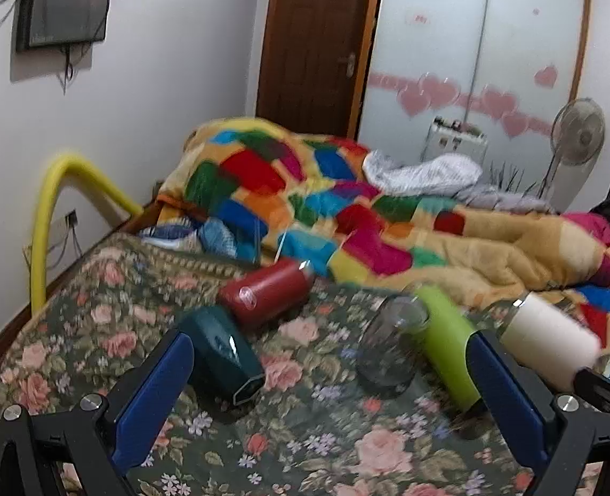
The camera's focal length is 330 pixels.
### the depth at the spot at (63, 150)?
Somewhere near 98.9 cm.

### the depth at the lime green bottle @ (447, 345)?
Somewhere near 32.5 cm.

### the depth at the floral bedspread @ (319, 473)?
Somewhere near 25.0 cm.

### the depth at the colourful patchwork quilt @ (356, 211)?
Somewhere near 81.5 cm.

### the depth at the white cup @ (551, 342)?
Somewhere near 30.0 cm.

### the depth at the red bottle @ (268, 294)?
Somewhere near 38.4 cm.

